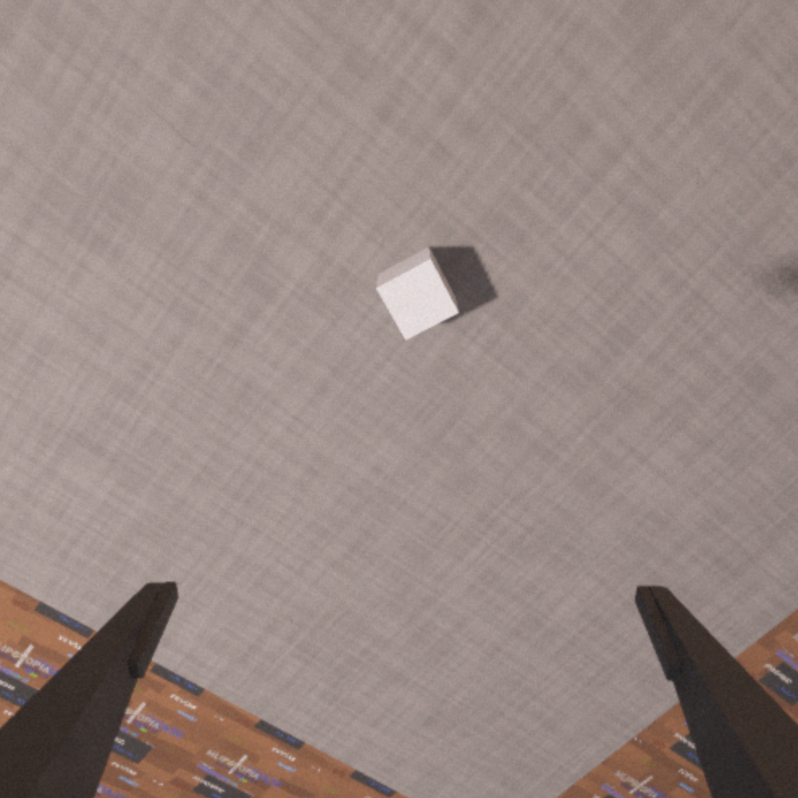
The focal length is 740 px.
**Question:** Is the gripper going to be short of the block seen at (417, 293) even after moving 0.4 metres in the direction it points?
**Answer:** No

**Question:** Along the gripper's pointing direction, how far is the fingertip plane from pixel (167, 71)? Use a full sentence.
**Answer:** Projected onto the approach axis, the distance from the fingertips to pixel (167, 71) comes to 0.267 metres.

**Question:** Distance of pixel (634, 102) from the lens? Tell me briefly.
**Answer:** In camera coordinates, pixel (634, 102) has a depth of 0.354 metres.

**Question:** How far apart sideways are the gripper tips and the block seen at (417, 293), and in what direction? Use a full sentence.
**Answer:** The sideways correction needed to align the end effector with the block seen at (417, 293) is 0.003 metres to the right.

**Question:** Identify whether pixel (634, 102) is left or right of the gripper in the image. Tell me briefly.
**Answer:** In this image, pixel (634, 102) sits on the gripper's right.

